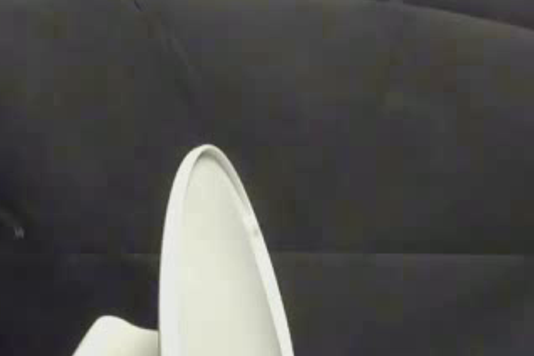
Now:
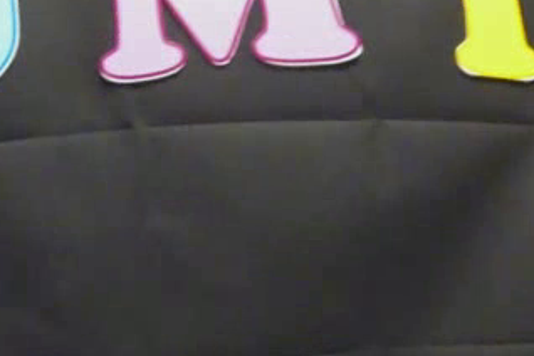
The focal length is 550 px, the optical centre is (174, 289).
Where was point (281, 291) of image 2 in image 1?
[493, 191]
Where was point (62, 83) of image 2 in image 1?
out of view
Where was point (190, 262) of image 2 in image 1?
[420, 150]
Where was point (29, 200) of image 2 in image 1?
[262, 58]
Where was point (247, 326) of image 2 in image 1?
[457, 221]
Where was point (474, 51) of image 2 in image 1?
out of view
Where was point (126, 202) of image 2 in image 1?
[369, 77]
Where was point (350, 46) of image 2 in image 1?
out of view
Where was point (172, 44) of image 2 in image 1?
out of view
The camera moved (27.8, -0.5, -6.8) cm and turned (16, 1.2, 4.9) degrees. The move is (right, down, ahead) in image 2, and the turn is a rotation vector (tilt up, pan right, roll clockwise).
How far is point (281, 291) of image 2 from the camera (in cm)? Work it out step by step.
Same point in image 1: (493, 191)
Lens distortion: too large to triangulate
Depth ≈ 77.7 cm
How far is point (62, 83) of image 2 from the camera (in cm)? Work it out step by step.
Same point in image 1: out of view, so can't triangulate
Depth ≈ 71.0 cm
